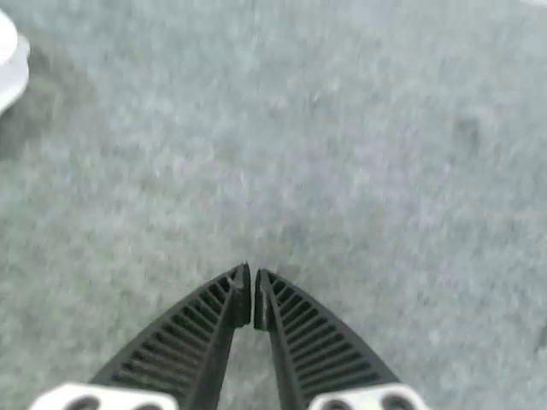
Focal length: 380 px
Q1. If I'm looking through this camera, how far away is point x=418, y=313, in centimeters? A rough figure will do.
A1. 23 centimeters

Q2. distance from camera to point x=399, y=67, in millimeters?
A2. 312 millimeters

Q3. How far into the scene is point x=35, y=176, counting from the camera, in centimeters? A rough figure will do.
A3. 19 centimeters

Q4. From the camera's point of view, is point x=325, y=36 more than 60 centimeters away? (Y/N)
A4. N

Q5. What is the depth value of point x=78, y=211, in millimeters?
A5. 193 millimeters

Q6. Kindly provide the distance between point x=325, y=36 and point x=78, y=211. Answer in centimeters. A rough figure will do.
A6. 22 centimeters

